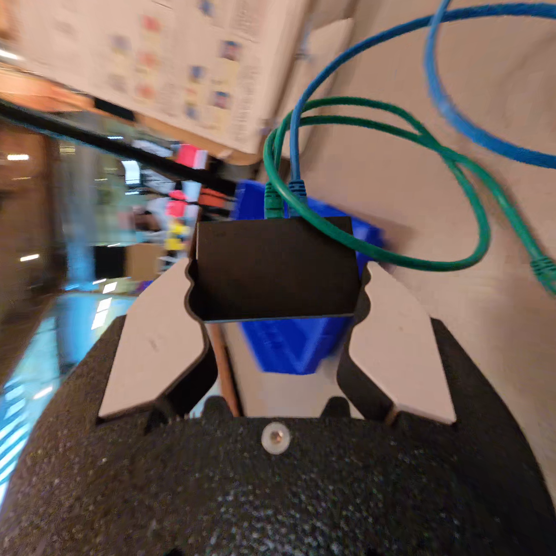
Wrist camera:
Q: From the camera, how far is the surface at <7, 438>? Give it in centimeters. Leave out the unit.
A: 422.0
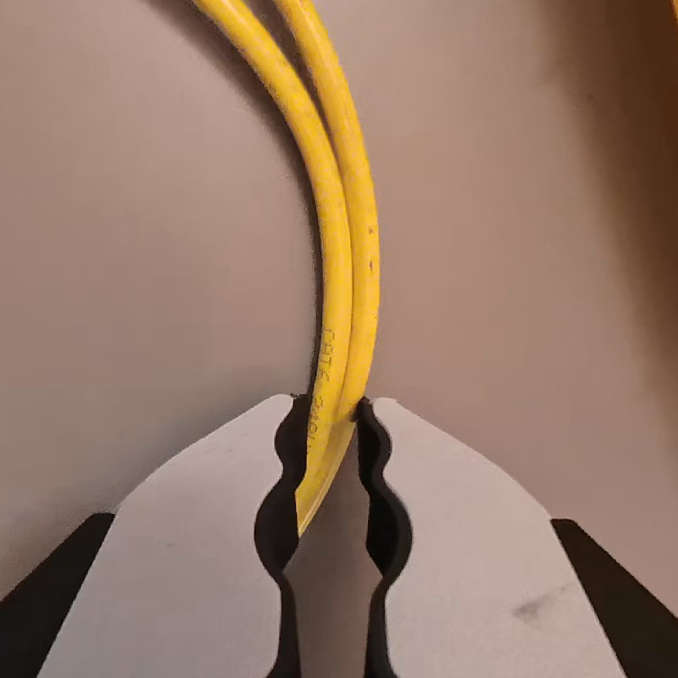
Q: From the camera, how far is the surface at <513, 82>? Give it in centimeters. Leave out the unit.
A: 15.3
